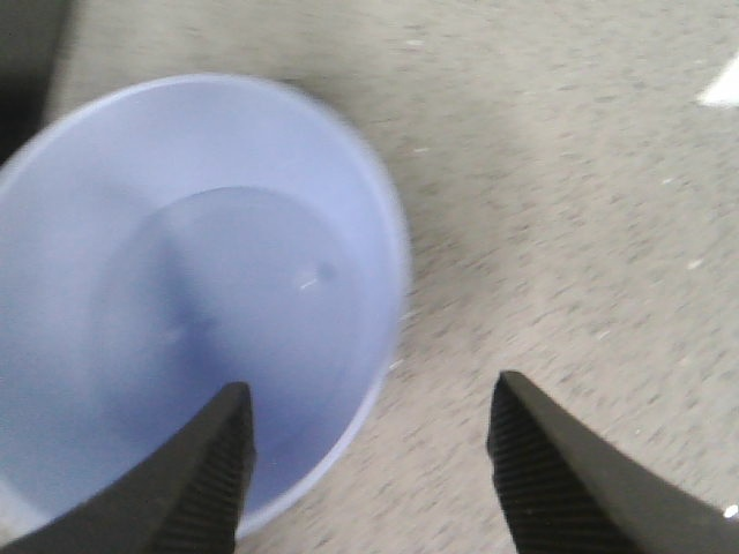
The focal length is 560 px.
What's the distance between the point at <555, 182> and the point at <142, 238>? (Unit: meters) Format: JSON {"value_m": 0.182}
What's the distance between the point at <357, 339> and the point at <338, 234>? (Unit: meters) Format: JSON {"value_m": 0.043}
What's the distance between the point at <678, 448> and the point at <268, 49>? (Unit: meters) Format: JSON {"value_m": 0.258}
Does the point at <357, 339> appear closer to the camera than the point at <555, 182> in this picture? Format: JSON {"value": true}
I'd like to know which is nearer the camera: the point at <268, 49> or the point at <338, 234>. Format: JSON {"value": "point at <338, 234>"}
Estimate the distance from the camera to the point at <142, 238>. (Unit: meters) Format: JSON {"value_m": 0.242}
